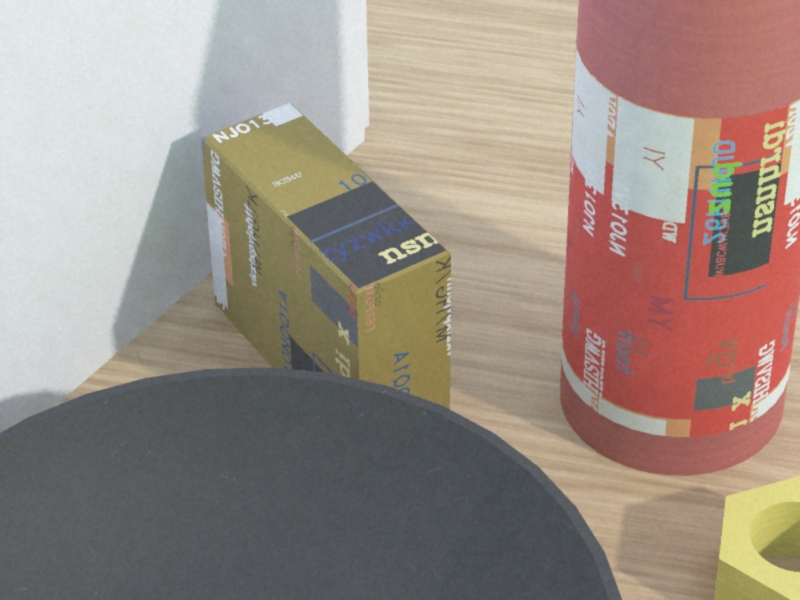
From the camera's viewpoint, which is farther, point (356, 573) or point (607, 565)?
point (356, 573)

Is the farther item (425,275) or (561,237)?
(561,237)

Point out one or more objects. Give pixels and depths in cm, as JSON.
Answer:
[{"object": "box", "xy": [323, 259], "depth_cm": 60.0}]

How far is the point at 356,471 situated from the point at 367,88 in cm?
18.5

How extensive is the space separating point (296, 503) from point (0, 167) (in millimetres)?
116

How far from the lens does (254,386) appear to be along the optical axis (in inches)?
23.44

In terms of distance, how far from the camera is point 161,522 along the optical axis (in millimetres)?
594

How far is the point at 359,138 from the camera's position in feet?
2.429

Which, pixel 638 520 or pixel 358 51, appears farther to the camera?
pixel 358 51

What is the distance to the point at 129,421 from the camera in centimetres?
59.3

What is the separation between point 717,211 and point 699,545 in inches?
3.81

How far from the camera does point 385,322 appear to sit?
1.975ft

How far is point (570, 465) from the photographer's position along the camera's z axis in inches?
24.81

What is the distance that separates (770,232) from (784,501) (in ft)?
0.233

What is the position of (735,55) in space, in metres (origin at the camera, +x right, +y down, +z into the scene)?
(0.079, -0.057, 0.535)

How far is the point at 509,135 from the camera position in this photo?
2.443 feet

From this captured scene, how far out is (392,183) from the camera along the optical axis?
2.383ft

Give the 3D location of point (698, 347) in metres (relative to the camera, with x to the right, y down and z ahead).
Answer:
(0.078, 0.012, 0.595)
